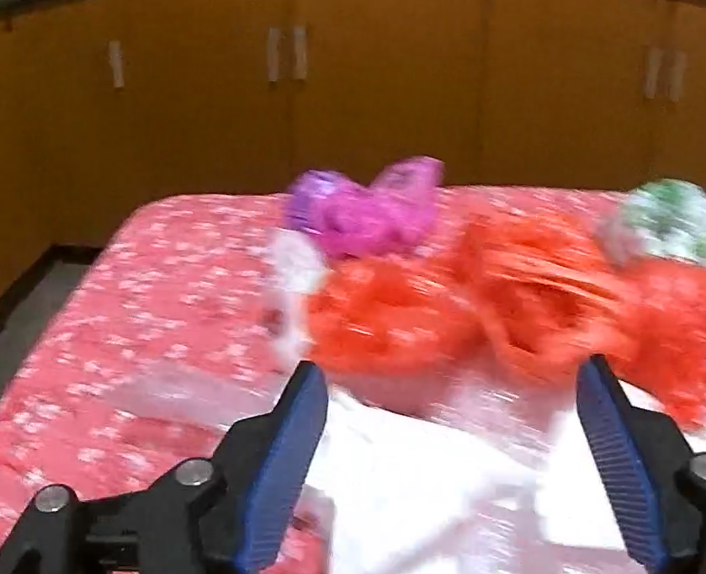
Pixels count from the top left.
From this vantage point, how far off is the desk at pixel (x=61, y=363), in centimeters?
30.7 cm.
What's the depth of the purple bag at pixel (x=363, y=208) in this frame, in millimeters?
381 mm.
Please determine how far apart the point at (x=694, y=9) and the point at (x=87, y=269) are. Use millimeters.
1646 mm.
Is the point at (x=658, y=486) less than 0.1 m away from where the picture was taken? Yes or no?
Yes.
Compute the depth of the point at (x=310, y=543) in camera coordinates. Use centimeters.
20.8 cm.
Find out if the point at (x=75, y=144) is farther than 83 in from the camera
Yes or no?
No.
